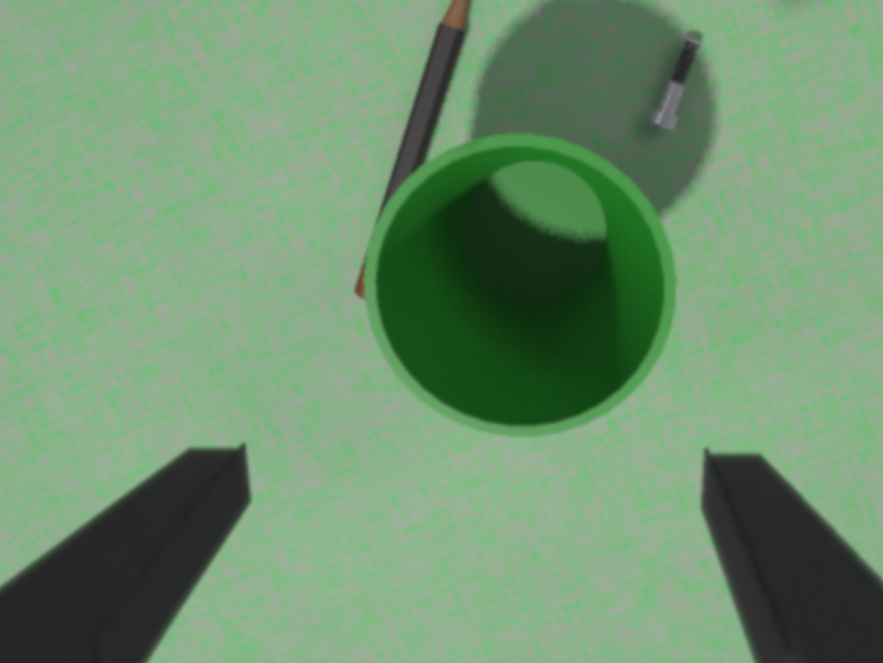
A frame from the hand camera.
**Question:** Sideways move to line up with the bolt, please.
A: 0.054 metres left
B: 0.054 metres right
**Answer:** B

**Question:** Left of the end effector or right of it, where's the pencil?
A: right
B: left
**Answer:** B

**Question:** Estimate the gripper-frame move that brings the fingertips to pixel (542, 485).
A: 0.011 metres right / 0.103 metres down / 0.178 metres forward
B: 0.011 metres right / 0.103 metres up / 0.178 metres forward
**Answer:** A

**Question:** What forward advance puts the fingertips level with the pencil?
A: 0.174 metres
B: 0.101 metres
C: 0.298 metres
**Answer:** A

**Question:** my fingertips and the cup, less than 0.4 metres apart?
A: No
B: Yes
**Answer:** B

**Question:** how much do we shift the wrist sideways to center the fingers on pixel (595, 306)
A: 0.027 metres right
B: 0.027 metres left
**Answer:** A

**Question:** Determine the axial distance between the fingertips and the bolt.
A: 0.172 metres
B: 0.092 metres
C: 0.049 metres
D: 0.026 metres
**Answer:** A

